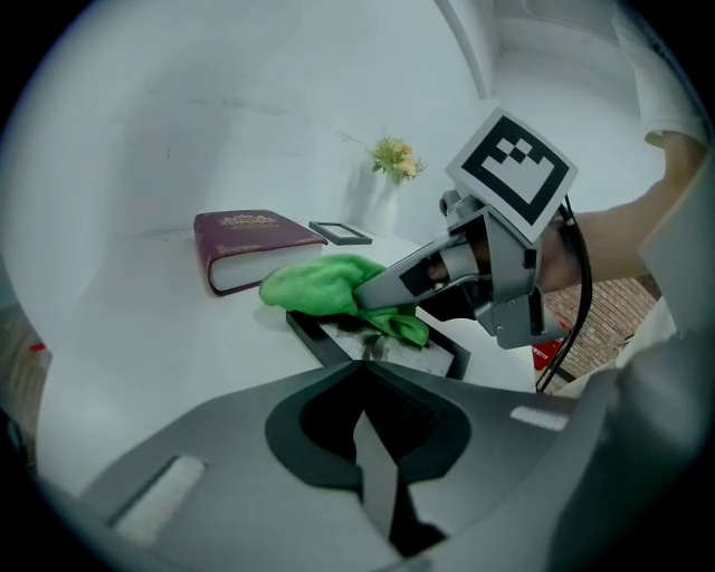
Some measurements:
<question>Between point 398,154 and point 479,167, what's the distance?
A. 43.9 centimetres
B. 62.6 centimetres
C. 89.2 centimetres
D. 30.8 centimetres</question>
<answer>A</answer>
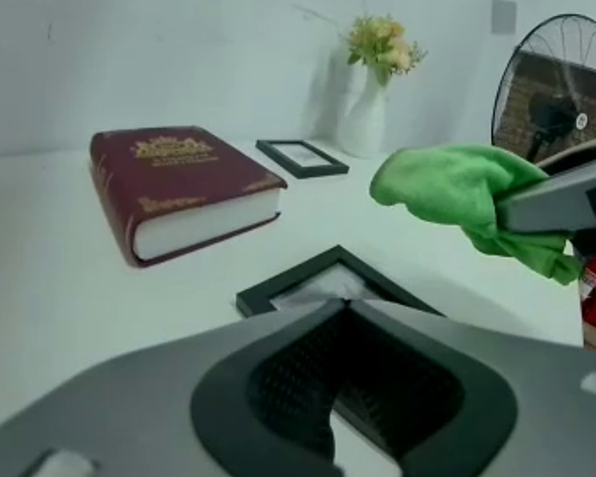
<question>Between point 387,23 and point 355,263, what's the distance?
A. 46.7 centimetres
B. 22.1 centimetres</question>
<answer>A</answer>
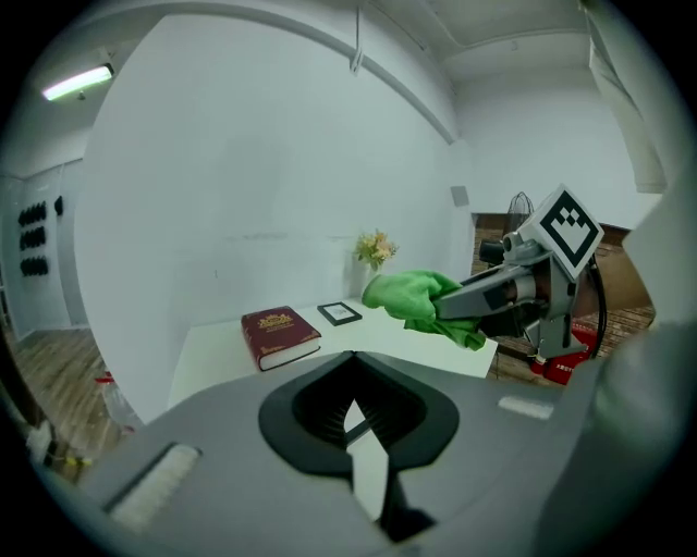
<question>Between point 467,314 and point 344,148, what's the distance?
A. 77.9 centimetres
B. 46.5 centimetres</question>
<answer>A</answer>
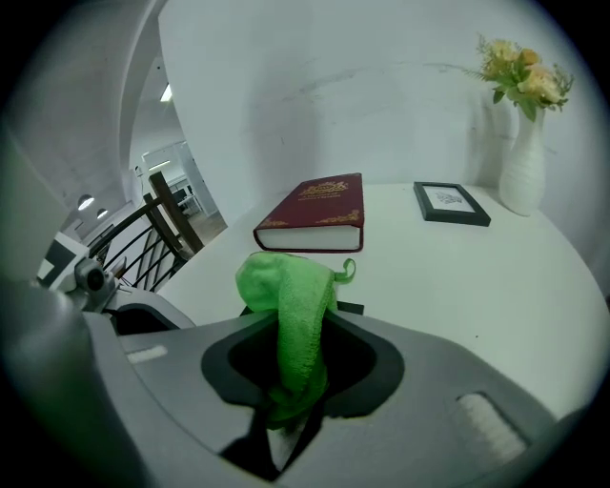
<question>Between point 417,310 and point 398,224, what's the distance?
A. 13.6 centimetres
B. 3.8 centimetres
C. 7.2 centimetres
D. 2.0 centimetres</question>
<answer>A</answer>
